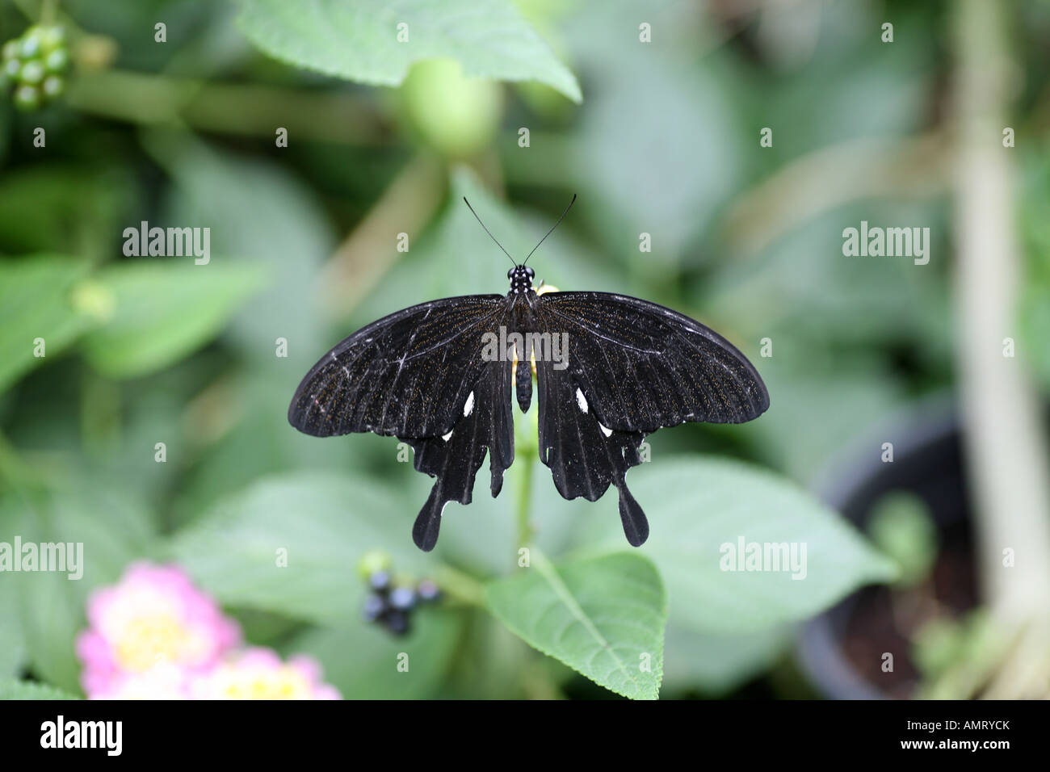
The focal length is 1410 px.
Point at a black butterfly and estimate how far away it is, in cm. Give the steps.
Location: (577, 390)
Edge pixels: (292, 398), (758, 381)
Apparent size = √((758 - 292)² + (398 - 381)²) = 466 px
Actual size ≈ 9.3 cm
Distance = focal length · actual size / apparent size = 1410 · 9.3 / 466 = 28.1 cm
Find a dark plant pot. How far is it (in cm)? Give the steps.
Location: (867, 604)
Edge pixels: (846, 698), (941, 400)
Apparent size = √((941 - 846)² + (698 - 400)²) = 313 px
Actual size ≈ 10.3 cm
Distance = focal length · actual size / apparent size = 1410 · 10.3 / 313 = 46.4 cm
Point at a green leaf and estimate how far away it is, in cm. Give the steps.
Location: (718, 526)
Edge pixels: (597, 505), (891, 579)
Apparent size = √((891 - 597)² + (579 - 505)²) = 303 px
Actual size ≈ 7.4 cm
Distance = focal length · actual size / apparent size = 1410 · 7.4 / 303 = 34.4 cm
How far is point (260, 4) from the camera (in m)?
0.32
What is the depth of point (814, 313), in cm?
51.8
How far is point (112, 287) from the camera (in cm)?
41.0
